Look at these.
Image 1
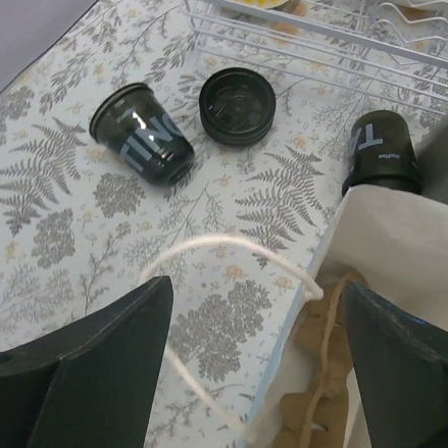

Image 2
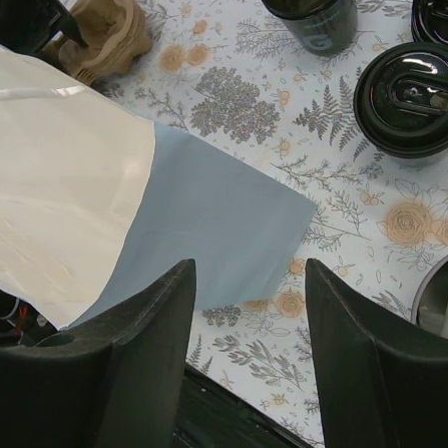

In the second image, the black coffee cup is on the right.
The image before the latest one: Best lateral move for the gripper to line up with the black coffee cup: left.
